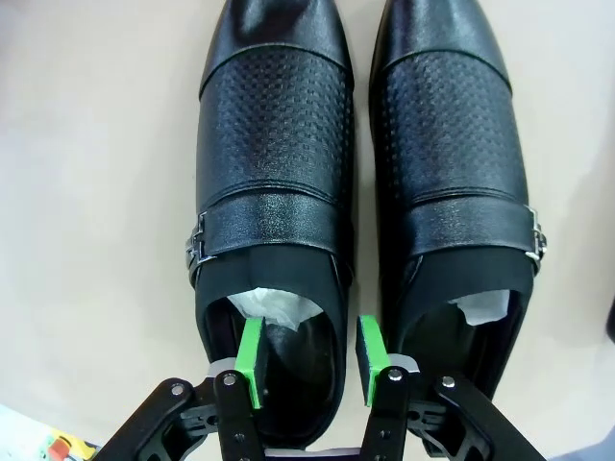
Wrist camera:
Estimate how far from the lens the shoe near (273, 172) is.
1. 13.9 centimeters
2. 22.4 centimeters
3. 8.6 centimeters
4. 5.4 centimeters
1
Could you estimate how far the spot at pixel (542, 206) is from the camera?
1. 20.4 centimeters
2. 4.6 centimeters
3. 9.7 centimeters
1
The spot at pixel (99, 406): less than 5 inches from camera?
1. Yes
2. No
2
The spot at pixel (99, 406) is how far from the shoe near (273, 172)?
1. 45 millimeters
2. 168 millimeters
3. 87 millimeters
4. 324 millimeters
4
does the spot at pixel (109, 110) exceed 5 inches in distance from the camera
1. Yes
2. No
1
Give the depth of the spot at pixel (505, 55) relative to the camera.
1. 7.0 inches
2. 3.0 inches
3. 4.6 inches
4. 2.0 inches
1
